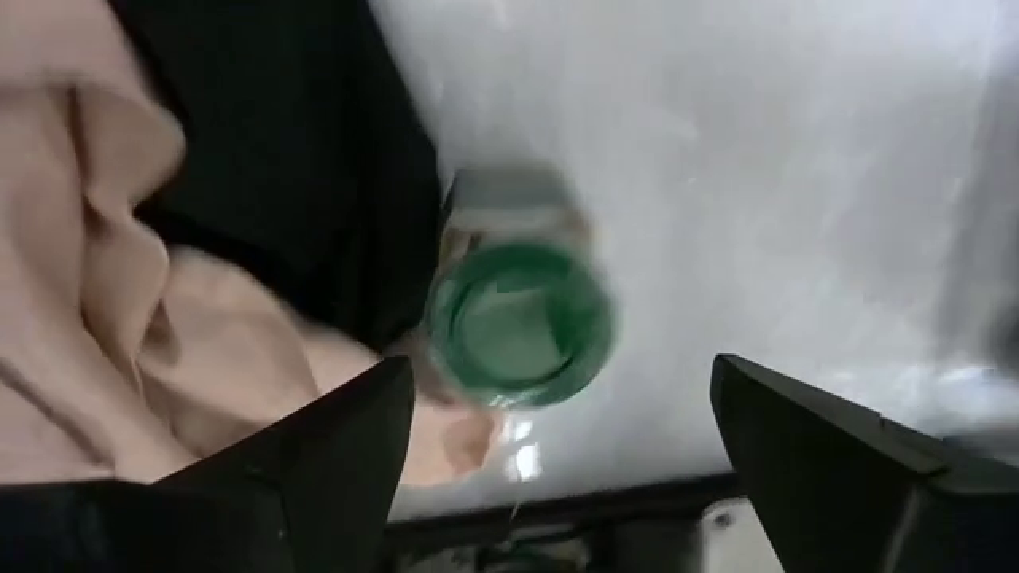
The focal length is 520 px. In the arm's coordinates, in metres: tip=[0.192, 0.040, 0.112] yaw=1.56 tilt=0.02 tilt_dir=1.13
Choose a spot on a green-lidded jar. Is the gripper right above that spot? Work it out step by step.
Green-lidded jar: pixel (524, 323)
Where the gripper would land: (558, 333)
Error right in the picture ≈ -0.008 m
Error up in the picture ≈ 0.003 m
Picture right, in the arm's axes = (cos(yaw), sin(yaw)) = (cos(1.56), sin(1.56)) = (0.011, 1.000)
Picture up, in the arm's axes = (-sin(yaw), cos(yaw)) = (-1.000, 0.011)
Move = error right × picture right + error up × picture up = -0.008 × (0.011, 1.000) + 0.003 × (-1.000, 0.011) = (-0.003, -0.008) m
Goal = tip + move = (0.192, 0.040) + (-0.003, -0.008) = (0.189, 0.032) m
Length of the move = √((-0.003)² + (-0.008)²) = 0.009 m
Lined up (within 0.02 m)? 0.009 < 0.02, so yes
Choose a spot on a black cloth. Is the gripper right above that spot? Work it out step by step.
Black cloth: pixel (304, 145)
Where the gripper would land: (558, 333)
Error right in the picture ≈ -0.076 m
Error up in the picture ≈ 0.039 m
Picture right, in the arm's axes = (cos(yaw), sin(yaw)) = (cos(1.56), sin(1.56)) = (0.011, 1.000)
Picture up, in the arm's axes = (-sin(yaw), cos(yaw)) = (-1.000, 0.011)
Move = error right × picture right + error up × picture up = -0.076 × (0.011, 1.000) + 0.039 × (-1.000, 0.011) = (-0.040, -0.076) m
Goal = tip + move = (0.192, 0.040) + (-0.040, -0.076) = (0.152, -0.036) m
Length of the move = √((-0.040)² + (-0.076)²) = 0.086 m
Lined up (within 0.02 m)? 0.086 ≥ 0.02, so no
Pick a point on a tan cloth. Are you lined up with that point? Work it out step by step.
Tan cloth: pixel (96, 303)
Where the gripper would land: (558, 333)
Error right in the picture ≈ -0.148 m
Error up in the picture ≈ -0.010 m, after correcting for the viewing angle (in raw pixels, the point is above the landing spot)
Picture right, in the arm's axes = (cos(yaw), sin(yaw)) = (cos(1.56), sin(1.56)) = (0.011, 1.000)
Picture up, in the arm's axes = (-sin(yaw), cos(yaw)) = (-1.000, 0.011)
Move = error right × picture right + error up × picture up = -0.148 × (0.011, 1.000) + (-0.010) × (-1.000, 0.011) = (0.008, -0.148) m
Goal = tip + move = (0.192, 0.040) + (0.008, -0.148) = (0.200, -0.108) m
Length of the move = √(0.008² + (-0.148)²) = 0.148 m
Lined up (within 0.02 m)? 0.148 ≥ 0.02, so no
